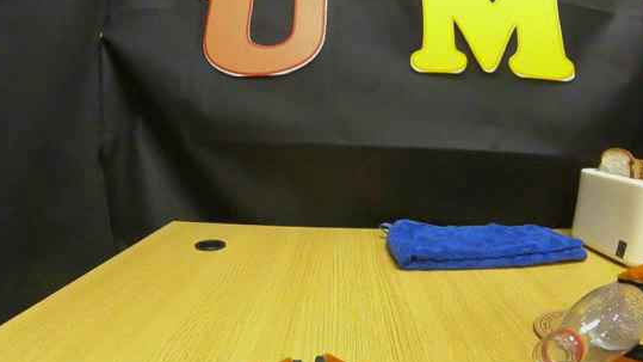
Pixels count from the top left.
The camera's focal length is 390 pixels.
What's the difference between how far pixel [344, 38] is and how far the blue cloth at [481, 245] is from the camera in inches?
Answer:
6.9 inches
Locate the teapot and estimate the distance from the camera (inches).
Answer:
no teapot visible
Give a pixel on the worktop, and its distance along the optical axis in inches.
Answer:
[123, 341], 11.8 inches
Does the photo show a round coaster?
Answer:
yes
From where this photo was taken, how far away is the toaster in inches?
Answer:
18.2 inches
